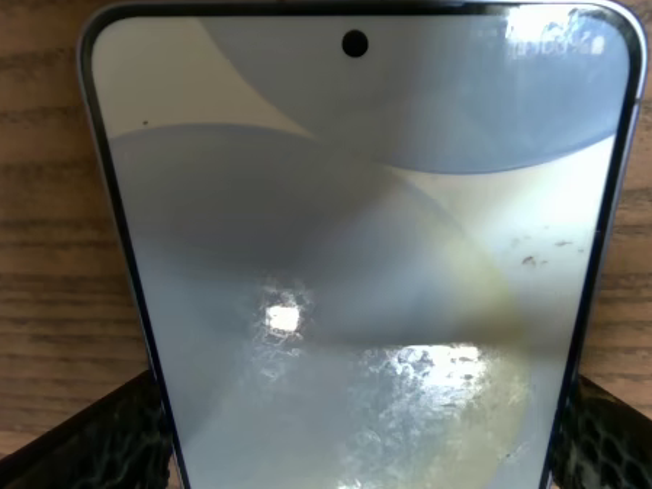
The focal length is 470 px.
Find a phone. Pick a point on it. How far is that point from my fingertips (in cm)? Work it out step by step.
Where the fingertips would meet: pixel (365, 395), depth: about 9.5 cm
Phone: pixel (363, 145), depth: about 6.5 cm
Forward = object depth - fingertip depth = 6.5 - 9.5 = -3.0 cm
Right of the fingertips: about 0.0 cm
Down from the fingertips: about -4.5 cm
Distance = sqrt(forward^2 + right^2 + down^2) = sqrt((-3.0)^2 + 0.0^2 + (-4.5)^2) = 5.4 cm
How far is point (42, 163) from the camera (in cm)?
7.8
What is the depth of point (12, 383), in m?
0.099
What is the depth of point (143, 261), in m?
0.075
